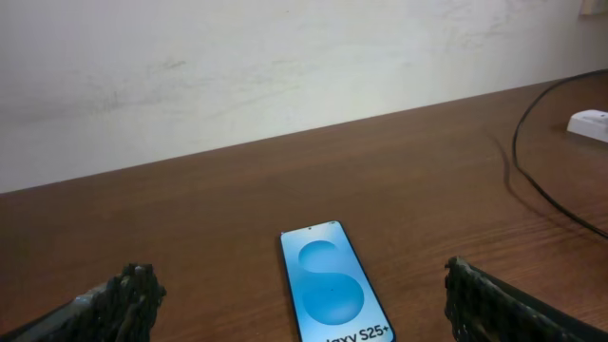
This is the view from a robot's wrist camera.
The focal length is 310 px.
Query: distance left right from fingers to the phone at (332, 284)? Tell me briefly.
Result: Maybe 0.027 m to the right.
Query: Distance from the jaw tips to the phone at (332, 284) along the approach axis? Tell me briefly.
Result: 0.147 m forward.
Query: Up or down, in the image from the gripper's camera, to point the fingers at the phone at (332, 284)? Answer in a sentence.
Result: Shift down, then it points at the phone at (332, 284).
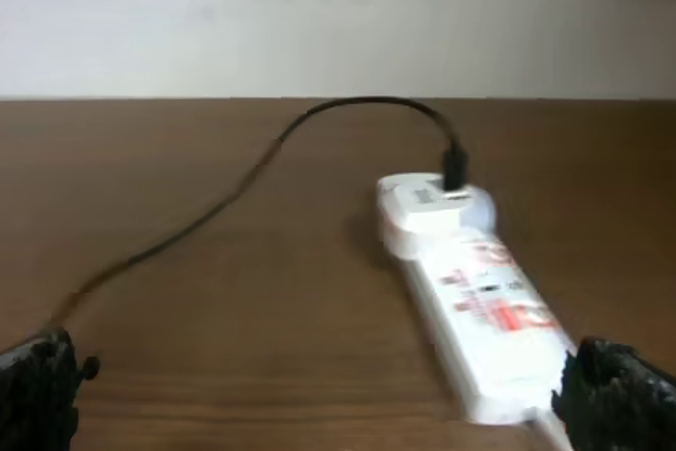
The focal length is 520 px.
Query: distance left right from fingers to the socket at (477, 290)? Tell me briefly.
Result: Maybe 0.088 m to the right.
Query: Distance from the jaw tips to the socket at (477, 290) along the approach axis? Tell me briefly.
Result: 0.181 m forward.
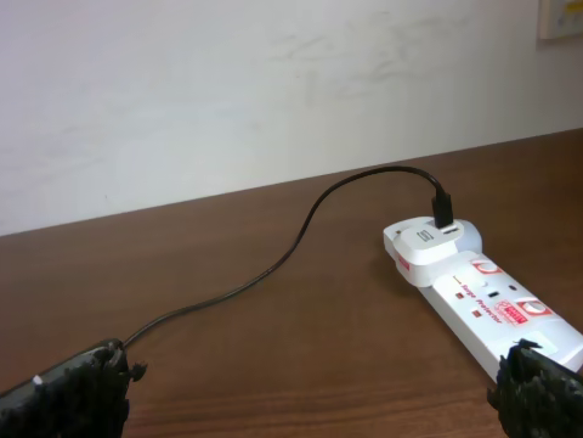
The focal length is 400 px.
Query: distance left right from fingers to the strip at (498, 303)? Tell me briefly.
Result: Maybe 0.134 m to the right.
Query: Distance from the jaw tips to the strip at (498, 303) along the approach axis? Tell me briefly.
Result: 0.171 m forward.
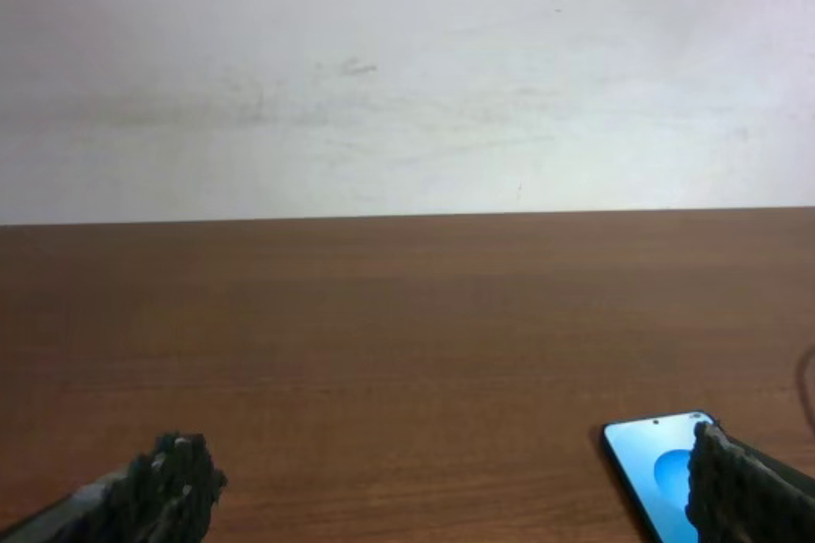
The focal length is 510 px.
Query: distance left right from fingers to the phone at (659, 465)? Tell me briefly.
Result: Maybe 0.118 m to the right.
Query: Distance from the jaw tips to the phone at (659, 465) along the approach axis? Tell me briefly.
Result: 0.145 m forward.
